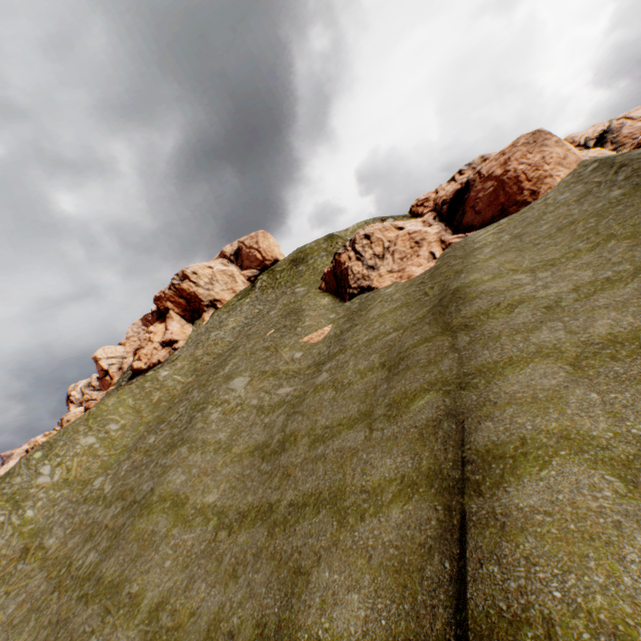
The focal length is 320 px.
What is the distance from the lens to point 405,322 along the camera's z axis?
17250 mm

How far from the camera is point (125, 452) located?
79.5 feet

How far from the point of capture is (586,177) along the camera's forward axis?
18.3 m

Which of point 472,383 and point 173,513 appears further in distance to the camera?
point 173,513

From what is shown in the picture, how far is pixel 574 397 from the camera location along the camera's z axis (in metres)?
6.70

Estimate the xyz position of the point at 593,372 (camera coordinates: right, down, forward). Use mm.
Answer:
(6014, 1137, 7062)

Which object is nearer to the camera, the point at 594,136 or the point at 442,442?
the point at 442,442

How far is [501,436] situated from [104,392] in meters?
68.2

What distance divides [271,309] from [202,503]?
28618 millimetres

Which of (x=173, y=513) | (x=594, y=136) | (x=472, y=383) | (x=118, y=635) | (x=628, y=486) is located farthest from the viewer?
(x=594, y=136)

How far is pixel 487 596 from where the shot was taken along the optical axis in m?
4.55

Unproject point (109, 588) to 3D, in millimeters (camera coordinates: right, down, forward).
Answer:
(-7847, 9972, 11930)

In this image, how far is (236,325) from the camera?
4356 cm

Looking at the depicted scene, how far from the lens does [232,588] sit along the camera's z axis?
8938 mm

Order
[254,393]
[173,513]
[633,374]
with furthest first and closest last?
[254,393], [173,513], [633,374]

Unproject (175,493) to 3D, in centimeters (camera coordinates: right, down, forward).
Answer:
(-689, 822, 1526)

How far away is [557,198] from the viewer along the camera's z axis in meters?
18.6

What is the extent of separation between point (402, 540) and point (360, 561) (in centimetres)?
111

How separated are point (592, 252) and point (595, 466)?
978cm

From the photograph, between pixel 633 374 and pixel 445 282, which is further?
pixel 445 282

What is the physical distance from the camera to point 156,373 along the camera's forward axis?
35125 millimetres

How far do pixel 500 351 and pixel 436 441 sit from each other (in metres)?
3.55

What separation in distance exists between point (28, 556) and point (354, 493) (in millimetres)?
20783
